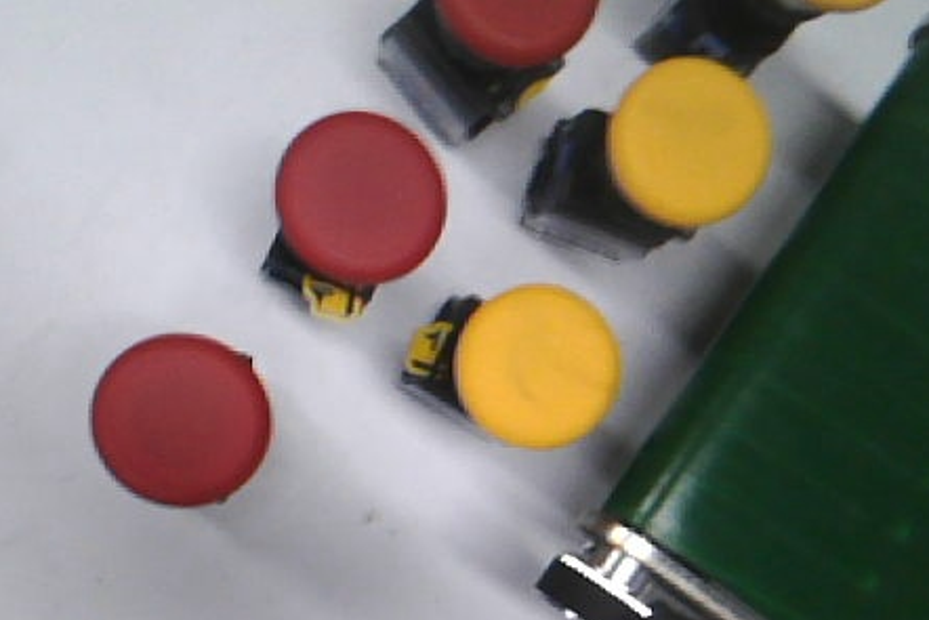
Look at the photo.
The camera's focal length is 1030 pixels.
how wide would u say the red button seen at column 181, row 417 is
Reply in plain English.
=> That'd be about 0.037 metres.
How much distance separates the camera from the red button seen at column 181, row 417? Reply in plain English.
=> I'd estimate 0.222 metres.
